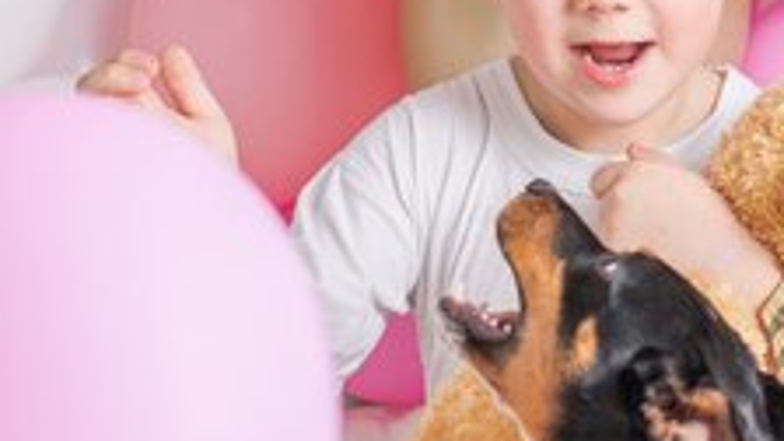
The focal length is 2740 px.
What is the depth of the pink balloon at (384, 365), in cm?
302.0
